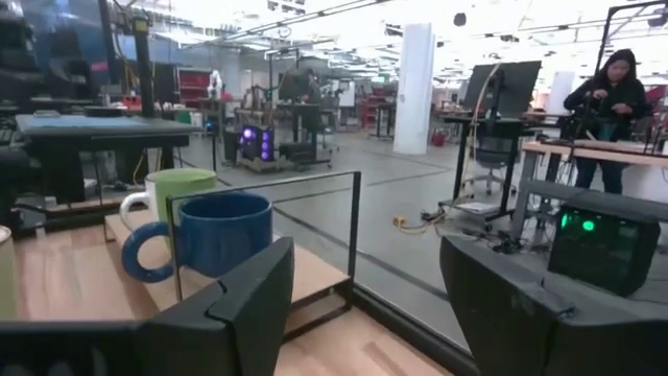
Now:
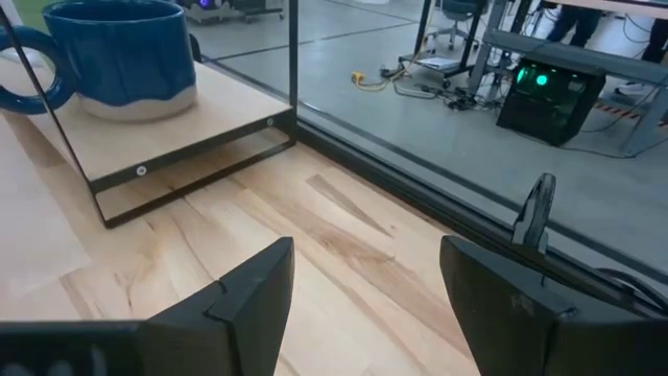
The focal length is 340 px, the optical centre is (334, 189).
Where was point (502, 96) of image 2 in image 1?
[549, 240]
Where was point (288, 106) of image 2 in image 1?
[346, 275]
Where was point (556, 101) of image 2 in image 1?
[610, 247]
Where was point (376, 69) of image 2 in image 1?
[417, 213]
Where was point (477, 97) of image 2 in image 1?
[522, 241]
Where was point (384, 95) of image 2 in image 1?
[426, 238]
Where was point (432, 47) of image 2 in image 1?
[470, 192]
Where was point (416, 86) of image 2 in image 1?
[458, 229]
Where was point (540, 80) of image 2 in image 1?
[586, 226]
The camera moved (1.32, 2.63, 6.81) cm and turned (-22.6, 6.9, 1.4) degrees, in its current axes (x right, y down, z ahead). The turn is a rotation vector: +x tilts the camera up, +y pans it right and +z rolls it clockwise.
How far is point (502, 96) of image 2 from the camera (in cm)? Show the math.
Match in image 1: (549, 240)
Lens distortion: small
With the camera's turn undone = (549, 240) rotated by (22.6, -6.9, -1.4) degrees = (499, 100)
Disparity in y = 100 − 96 = 4 px, too small to triangulate
Depth by eye ≈ 277.9 cm
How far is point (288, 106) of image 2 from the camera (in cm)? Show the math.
Match in image 1: (346, 275)
Lens distortion: small
With the camera's turn undone = (346, 275) rotated by (22.6, -6.9, -1.4) degrees = (305, 139)
Disparity in y = 139 − 106 = 33 px
Pixels from centre = 139 − 189 = -50 px
Depth = (focal length × move down − pixels from centre × move ahead) / disparity = (340 × 2.63 − (-50) × 6.81) / 33 = (894.2 − (-340.5)) / 33 = 1234.7 / 33 = 37.4 cm
